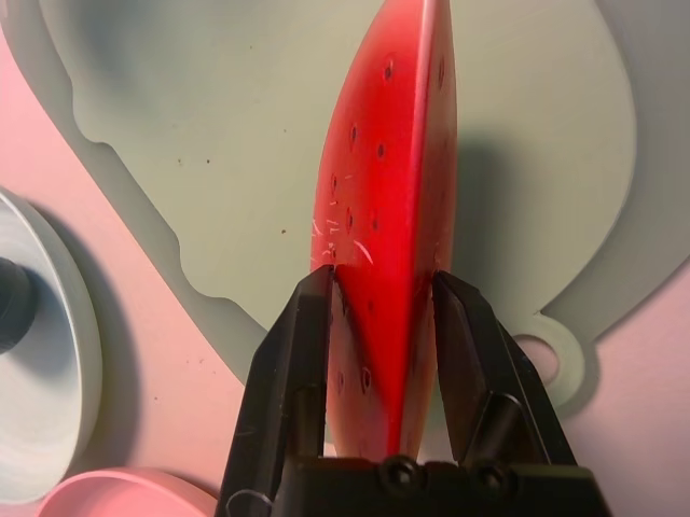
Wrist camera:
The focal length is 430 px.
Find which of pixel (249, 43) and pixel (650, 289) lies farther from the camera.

pixel (249, 43)

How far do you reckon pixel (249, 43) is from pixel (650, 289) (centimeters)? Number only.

17.4

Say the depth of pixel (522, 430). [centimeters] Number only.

7.4

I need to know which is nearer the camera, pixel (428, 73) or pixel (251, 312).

pixel (428, 73)

